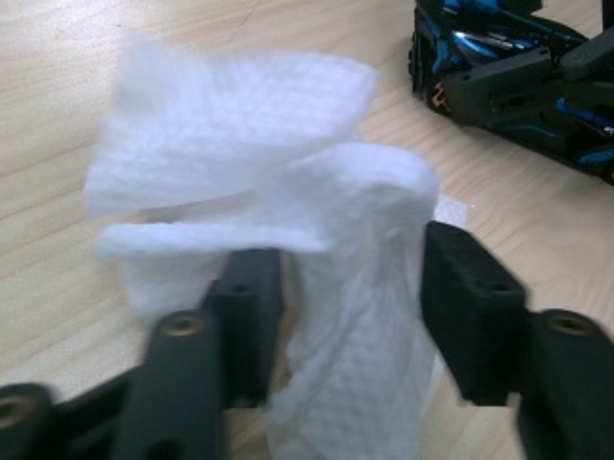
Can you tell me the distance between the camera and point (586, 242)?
0.547ft

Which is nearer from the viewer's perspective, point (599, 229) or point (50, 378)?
point (50, 378)

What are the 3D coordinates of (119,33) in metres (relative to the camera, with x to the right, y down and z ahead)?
(-0.072, -0.076, 0.161)

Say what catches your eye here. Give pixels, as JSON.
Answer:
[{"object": "white wipe", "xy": [290, 221]}]

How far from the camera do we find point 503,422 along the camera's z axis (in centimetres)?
12.2

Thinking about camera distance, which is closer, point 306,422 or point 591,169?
point 306,422

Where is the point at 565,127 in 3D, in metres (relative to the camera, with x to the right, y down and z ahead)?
(0.109, -0.043, 0.173)

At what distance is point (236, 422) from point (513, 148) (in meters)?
0.162

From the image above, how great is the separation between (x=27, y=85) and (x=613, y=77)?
197 millimetres

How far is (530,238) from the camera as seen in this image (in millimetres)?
161

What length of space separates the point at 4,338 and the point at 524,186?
7.33 inches

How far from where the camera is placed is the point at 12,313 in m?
0.106

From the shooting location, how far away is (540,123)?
175 mm

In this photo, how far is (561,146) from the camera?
0.591ft

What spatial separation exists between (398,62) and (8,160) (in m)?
0.159

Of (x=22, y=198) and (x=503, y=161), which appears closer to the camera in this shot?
(x=22, y=198)

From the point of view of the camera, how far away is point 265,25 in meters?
0.183

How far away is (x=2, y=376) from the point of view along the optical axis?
0.099 meters
